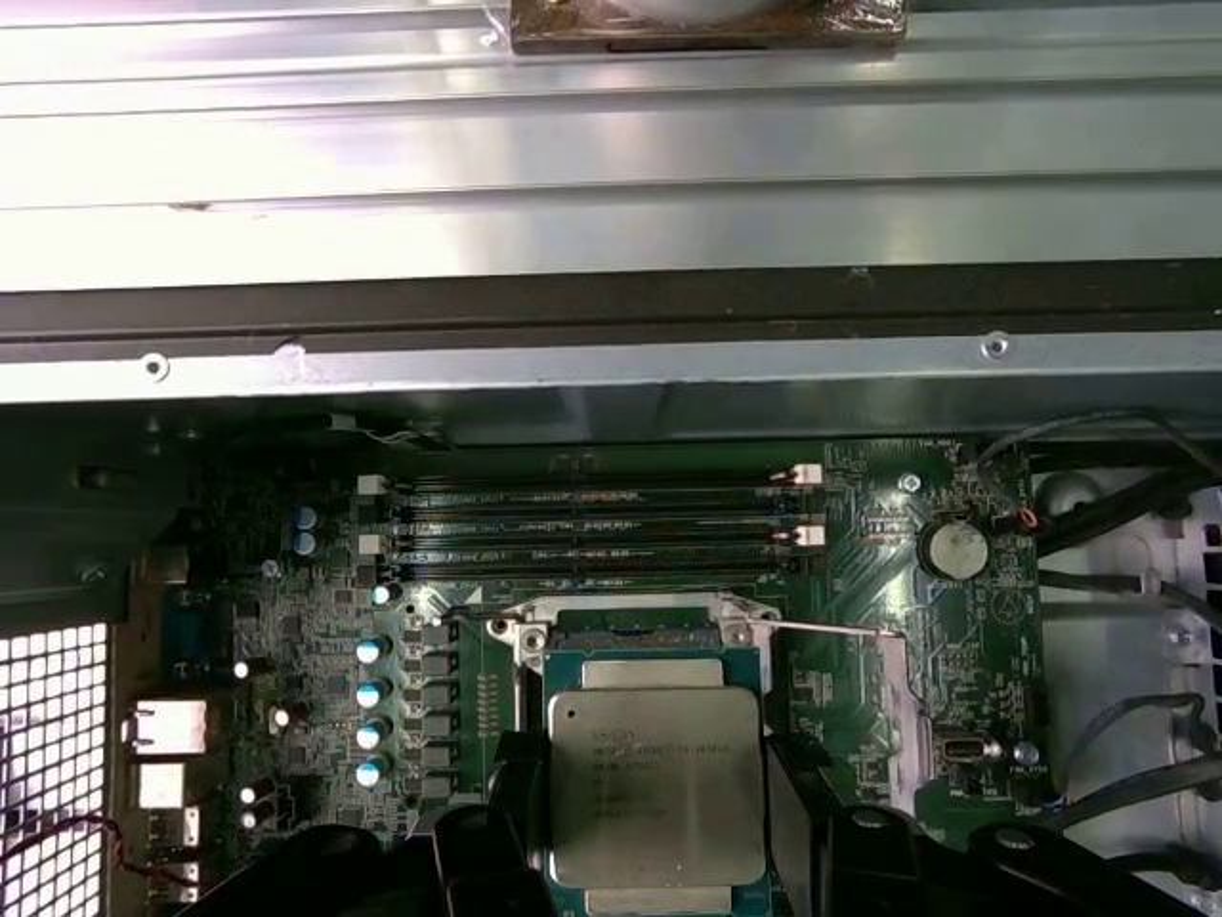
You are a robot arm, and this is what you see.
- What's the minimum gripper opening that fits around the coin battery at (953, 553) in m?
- 0.023 metres
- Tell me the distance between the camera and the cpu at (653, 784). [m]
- 0.151 metres
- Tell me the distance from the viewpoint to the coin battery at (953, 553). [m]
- 0.259 metres
